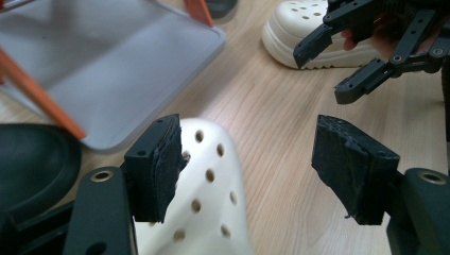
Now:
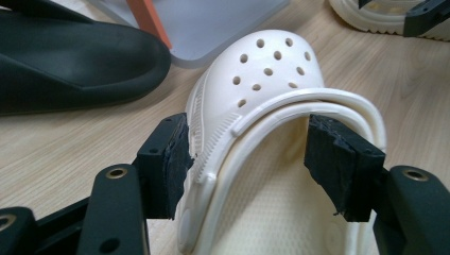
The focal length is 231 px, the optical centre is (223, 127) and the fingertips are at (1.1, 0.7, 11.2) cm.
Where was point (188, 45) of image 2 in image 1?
[105, 128]
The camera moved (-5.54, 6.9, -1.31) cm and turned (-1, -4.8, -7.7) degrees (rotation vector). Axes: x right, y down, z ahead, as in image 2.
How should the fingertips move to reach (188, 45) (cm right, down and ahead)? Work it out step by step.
In image 1: (105, 128)
Lens distortion: small
With the camera's turn undone = (105, 128) rotated by (1, 4.8, 7.7) degrees = (129, 110)
Disparity in y = 110 - 45 = 65 px
Pixels from centre = 110 - 127 = -17 px
Depth = (focal length * move down - pixels from centre * move ahead) / disparity = (231 * 6.9 - (-17) * (-1.31)) / 65 = (1593.9 - 22.27) / 65 = 1571.63 / 65 = 24.2 cm
Right of the camera = (x - centre x) * depth / focal length = (188 - 223) * 24.2 / 231 = -3.7 cm
Down from the camera = (y - centre y) * depth / focal length = (45 - 127) * 24.2 / 231 = -8.6 cm
From the fingertips = (right, down, depth) - fingertips = (-3.7, -8.6, 24.2) - (1.1, 0.7, 11.2) = (-4.8, -9.3, 13.0) cm
Between the fingers? no
